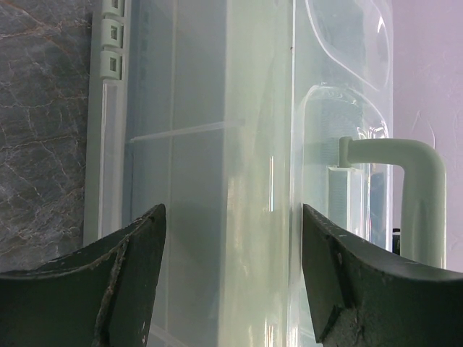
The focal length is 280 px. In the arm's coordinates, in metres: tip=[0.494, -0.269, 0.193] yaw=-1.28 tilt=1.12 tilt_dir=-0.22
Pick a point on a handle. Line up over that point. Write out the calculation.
Handle: pixel (423, 238)
Where the gripper would land: (231, 211)
Error right in the picture ≈ 0.066 m
Error up in the picture ≈ -0.013 m
Picture right, in the arm's axes = (cos(yaw), sin(yaw)) = (cos(-1.28), sin(-1.28)) = (0.287, -0.958)
Picture up, in the arm's axes = (-sin(yaw), cos(yaw)) = (0.958, 0.287)
Move = error right × picture right + error up × picture up = 0.066 × (0.287, -0.958) + (-0.013) × (0.958, 0.287) = (0.006, -0.067) m
Target = tip + move = (0.494, -0.269) + (0.006, -0.067) = (0.500, -0.336) m
Length of the move = √(0.006² + (-0.067)²) = 0.067 m
Lined up to begin with (within 0.02 m)? 0.067 ≥ 0.02, so no
